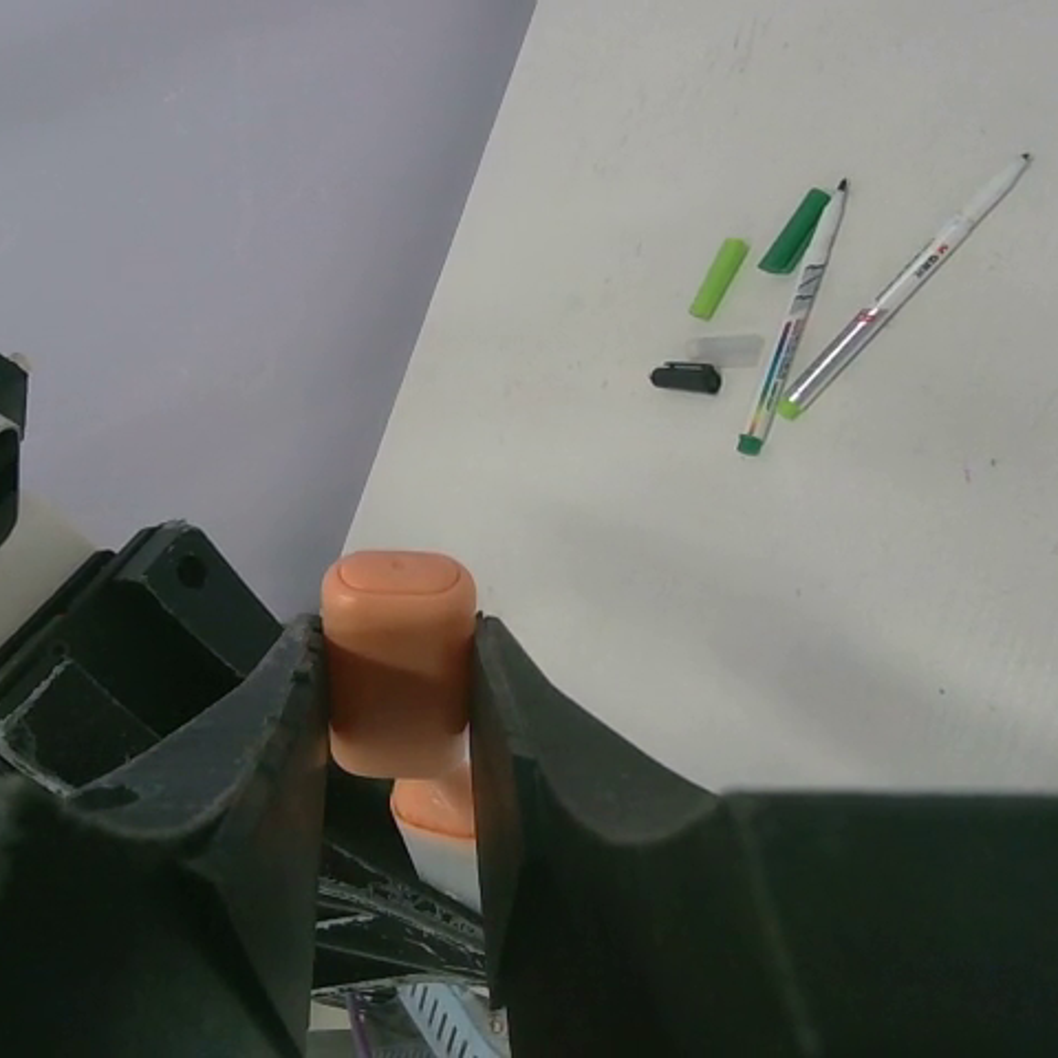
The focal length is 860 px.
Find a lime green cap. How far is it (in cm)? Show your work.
Position in the image: (717, 278)
Edges: (698, 319), (739, 238)
Size in the image = sqrt((739 - 698)**2 + (319 - 238)**2) = 91 px
True size ~ 4.4 cm
Distance = focal length * true size / size in the image = 860 * 4.4 / 91 = 41.6 cm
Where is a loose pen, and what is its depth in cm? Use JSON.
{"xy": [799, 316], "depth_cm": 39.5}
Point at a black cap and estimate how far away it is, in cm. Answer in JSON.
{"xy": [688, 375], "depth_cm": 43.9}
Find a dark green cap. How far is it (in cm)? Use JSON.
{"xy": [794, 232], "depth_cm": 40.6}
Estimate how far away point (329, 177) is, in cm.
74.5
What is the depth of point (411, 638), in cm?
13.0
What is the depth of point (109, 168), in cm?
66.7
